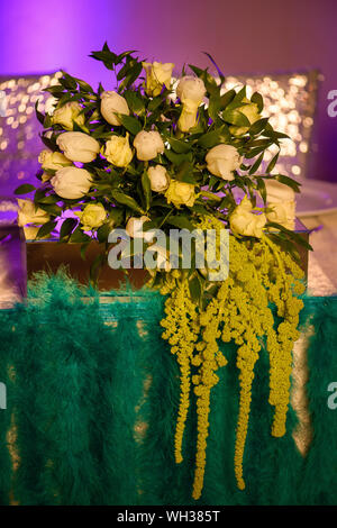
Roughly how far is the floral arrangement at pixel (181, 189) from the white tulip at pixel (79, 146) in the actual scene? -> 14.7 cm
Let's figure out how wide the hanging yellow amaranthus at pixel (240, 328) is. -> 17.1 cm
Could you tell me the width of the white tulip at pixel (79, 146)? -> 3.9 cm
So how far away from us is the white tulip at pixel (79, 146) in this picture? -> 121.1 cm
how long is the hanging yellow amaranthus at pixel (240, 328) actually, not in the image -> 35.4 cm
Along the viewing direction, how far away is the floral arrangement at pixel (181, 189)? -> 119.0 cm
